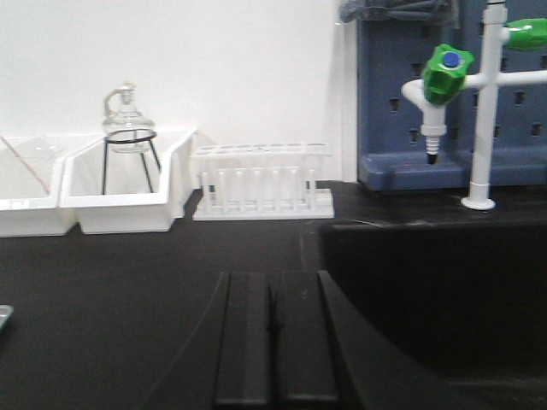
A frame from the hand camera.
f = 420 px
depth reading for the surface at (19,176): 730 mm.
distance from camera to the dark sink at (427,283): 630 mm.
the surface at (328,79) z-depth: 760 mm.
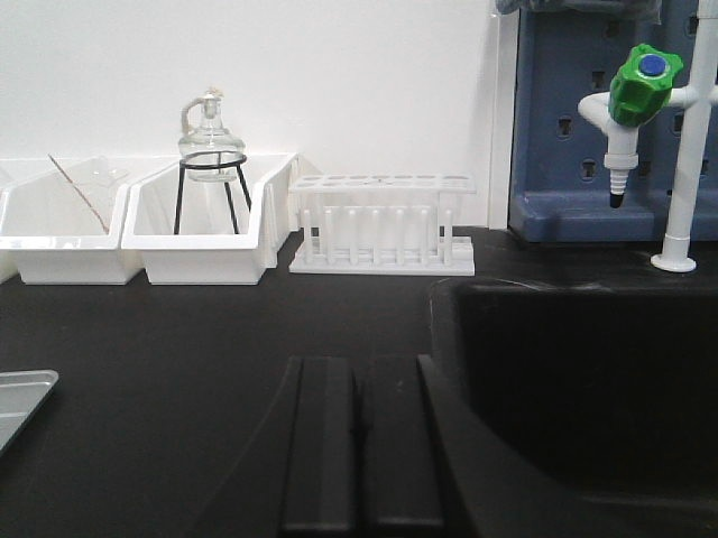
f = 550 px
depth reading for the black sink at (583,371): 622 mm.
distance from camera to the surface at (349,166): 801 mm.
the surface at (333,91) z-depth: 765 mm.
